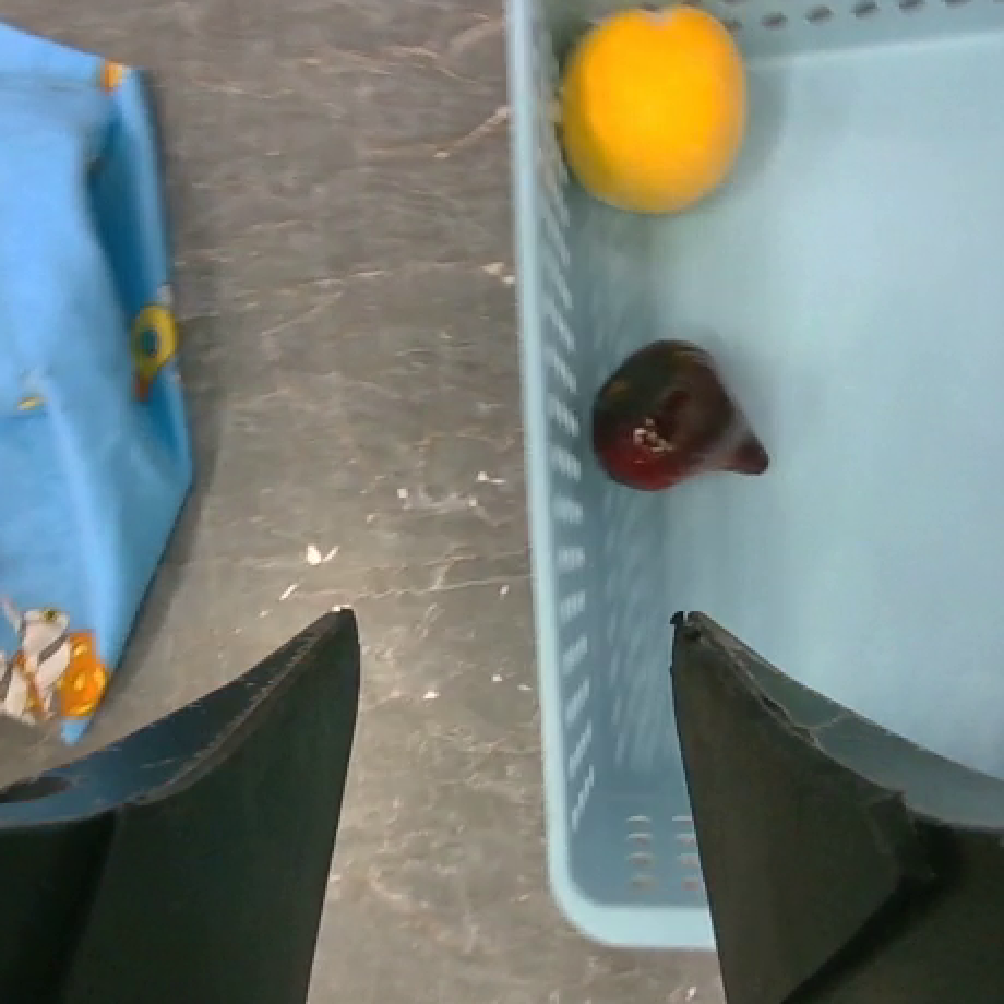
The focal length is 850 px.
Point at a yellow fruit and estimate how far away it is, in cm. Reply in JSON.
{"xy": [651, 103], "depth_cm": 25.7}
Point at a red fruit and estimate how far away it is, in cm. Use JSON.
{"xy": [666, 424], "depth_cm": 26.8}
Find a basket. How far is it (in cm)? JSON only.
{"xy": [948, 278], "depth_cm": 29.6}
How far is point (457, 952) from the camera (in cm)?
31.7
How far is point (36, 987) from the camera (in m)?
0.06
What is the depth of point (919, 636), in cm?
29.5
